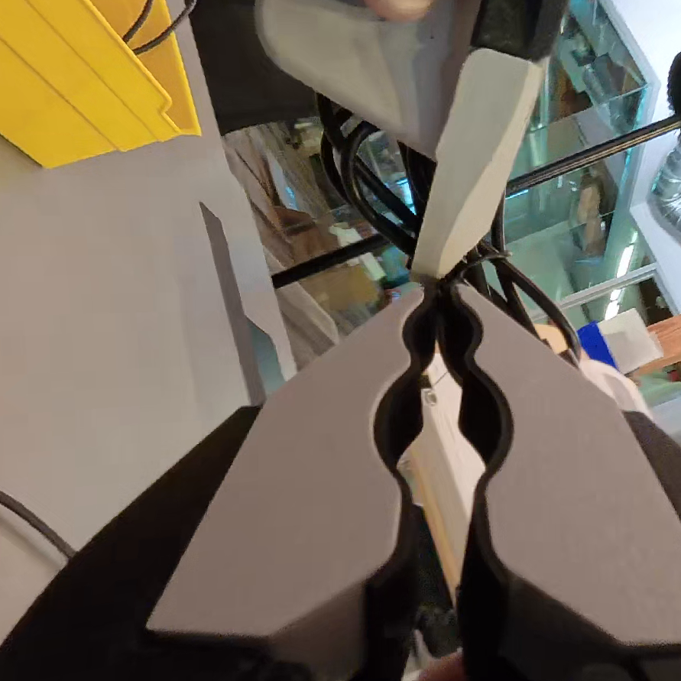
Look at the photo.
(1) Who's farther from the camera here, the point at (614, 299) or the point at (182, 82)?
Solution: The point at (614, 299)
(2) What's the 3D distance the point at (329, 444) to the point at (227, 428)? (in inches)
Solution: 0.6 in
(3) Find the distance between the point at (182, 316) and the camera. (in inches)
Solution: 21.8 in
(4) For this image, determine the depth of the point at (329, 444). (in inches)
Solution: 3.5 in
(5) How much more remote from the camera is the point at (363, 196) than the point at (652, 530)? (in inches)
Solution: 3.2 in
